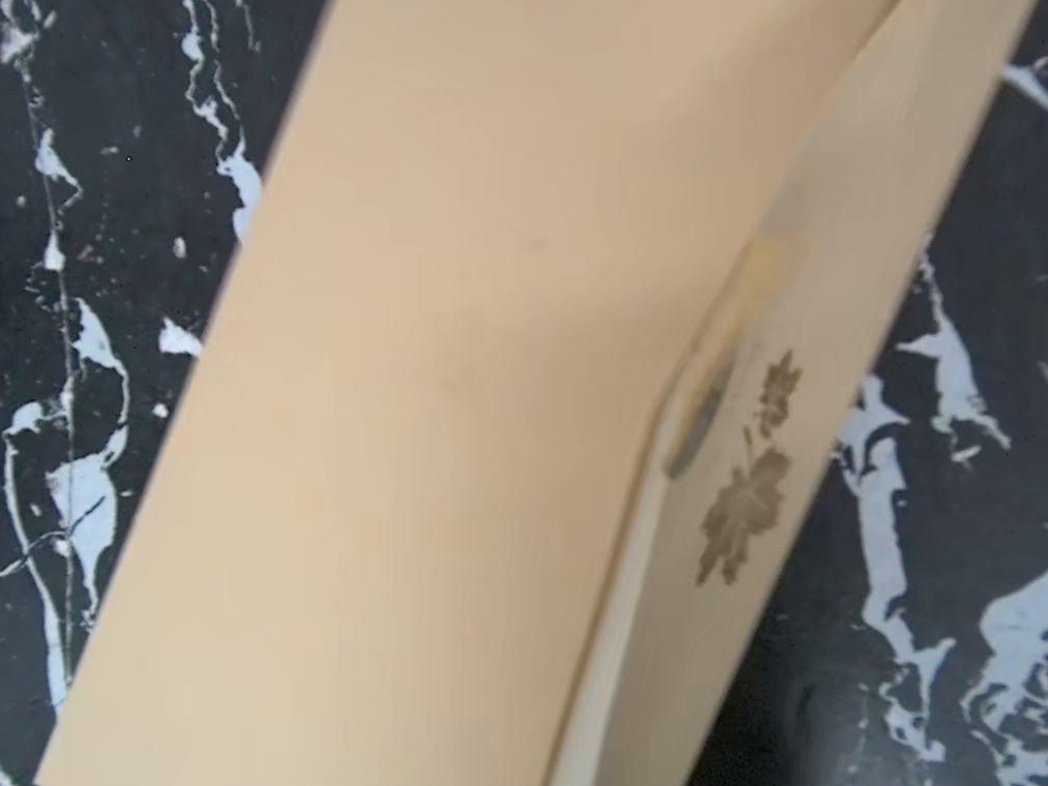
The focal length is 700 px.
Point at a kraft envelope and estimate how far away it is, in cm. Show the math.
Location: (646, 92)
Endpoints: (259, 206), (825, 459)
Apparent span = sqrt((825 - 259)^2 + (459 - 206)^2) = 620 px
Real span ≈ 11.0 cm
Distance from the camera = focal length * real span / apparent span = 700 * 11.0 / 620 = 12.4 cm
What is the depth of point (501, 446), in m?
0.12
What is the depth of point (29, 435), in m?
0.14
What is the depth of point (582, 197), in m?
0.12
